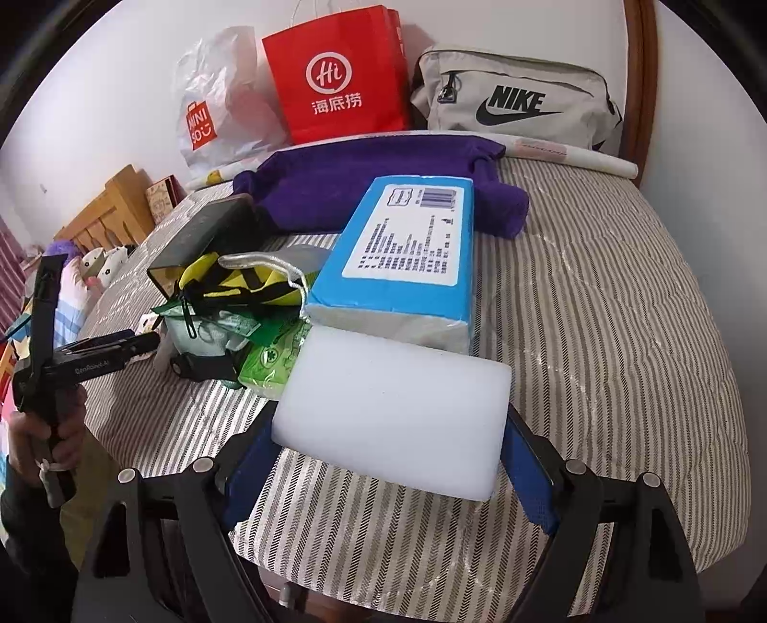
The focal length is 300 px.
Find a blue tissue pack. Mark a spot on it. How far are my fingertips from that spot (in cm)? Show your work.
Where the fingertips would meet: pixel (391, 407), depth ≈ 12.9 cm
Blue tissue pack: pixel (403, 249), depth ≈ 17.0 cm
Forward = object depth - fingertip depth = 17.0 - 12.9 = 4.1 cm
Right of the fingertips ≈ 0.7 cm
Down from the fingertips ≈ -8.1 cm
Total distance = √(forward² + right² + down²) = √(4.1² + 0.7² + (-8.1)²) = 9.1 cm
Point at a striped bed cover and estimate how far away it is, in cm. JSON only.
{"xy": [599, 336], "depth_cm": 18.3}
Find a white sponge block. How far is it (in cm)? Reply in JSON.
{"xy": [391, 412], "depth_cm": 9.4}
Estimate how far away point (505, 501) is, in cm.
13.3
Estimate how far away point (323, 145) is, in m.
0.412
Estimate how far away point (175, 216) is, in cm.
46.1
